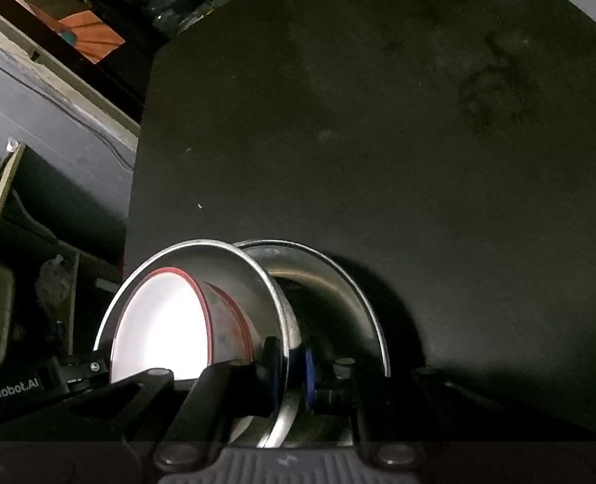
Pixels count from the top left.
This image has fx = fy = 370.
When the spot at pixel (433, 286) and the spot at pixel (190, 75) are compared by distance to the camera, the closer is the spot at pixel (433, 286).
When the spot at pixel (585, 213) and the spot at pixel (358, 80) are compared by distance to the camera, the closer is the spot at pixel (585, 213).
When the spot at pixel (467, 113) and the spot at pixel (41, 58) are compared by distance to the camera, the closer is the spot at pixel (467, 113).
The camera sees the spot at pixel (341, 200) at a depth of 247 mm.
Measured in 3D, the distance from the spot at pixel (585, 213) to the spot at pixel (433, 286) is 103 mm.
